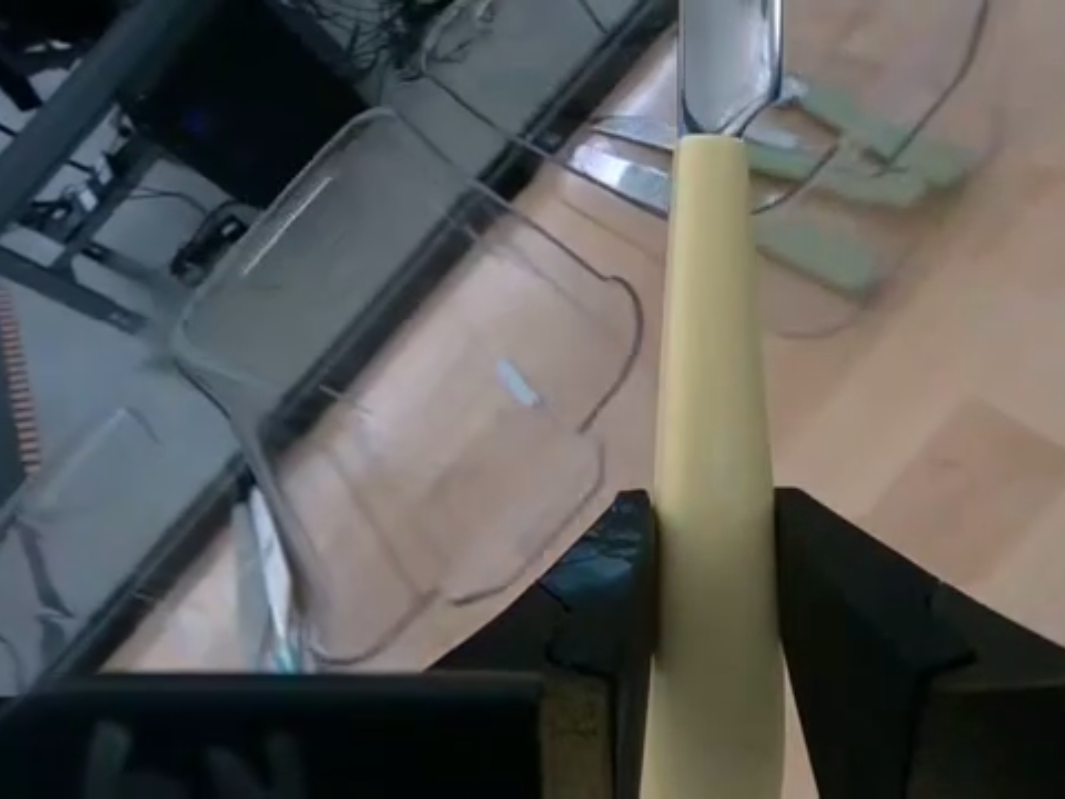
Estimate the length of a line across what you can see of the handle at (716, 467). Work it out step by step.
Physical span ≈ 1.7 cm
Edges: (655, 465), (770, 470)
Span in the image = sqrt((770 - 655)^2 + (470 - 465)^2) = 115 px
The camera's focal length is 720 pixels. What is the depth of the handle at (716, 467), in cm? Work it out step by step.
Distance from the camera = focal length * physical span / span in the image = 720 * 1.7 / 115 = 10.6 cm
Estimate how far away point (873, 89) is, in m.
0.37
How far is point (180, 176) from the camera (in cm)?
248.3
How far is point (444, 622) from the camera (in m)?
0.36
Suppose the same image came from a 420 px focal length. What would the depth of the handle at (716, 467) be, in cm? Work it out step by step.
Distance from the camera = focal length * physical span / span in the image = 420 * 1.7 / 115 = 6.2 cm
